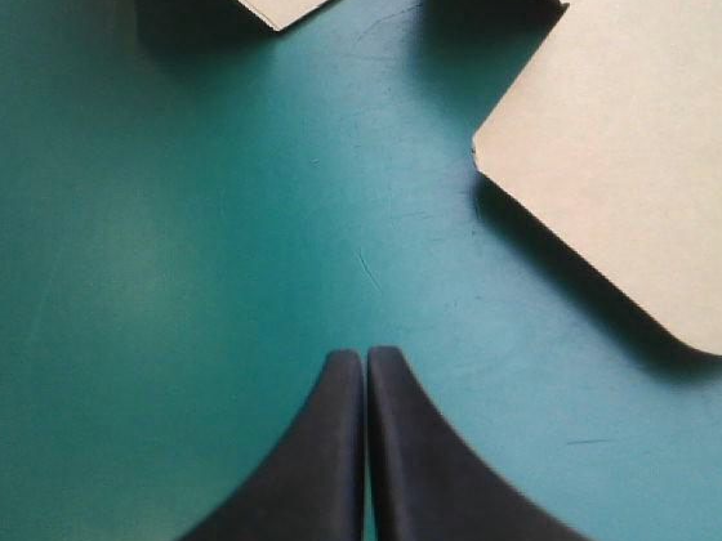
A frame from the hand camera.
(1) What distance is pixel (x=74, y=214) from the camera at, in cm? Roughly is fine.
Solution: Roughly 27 cm from the viewpoint.
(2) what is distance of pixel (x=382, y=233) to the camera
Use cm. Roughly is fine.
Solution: About 26 cm.
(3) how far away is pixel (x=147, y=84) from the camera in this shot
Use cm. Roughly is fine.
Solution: It's 30 cm away.
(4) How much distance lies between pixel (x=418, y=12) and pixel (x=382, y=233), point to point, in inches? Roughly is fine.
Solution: About 5 in apart.
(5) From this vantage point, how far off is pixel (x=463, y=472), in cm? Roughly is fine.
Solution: 8 cm, roughly.
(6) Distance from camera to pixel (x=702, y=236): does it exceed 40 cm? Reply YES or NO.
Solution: NO
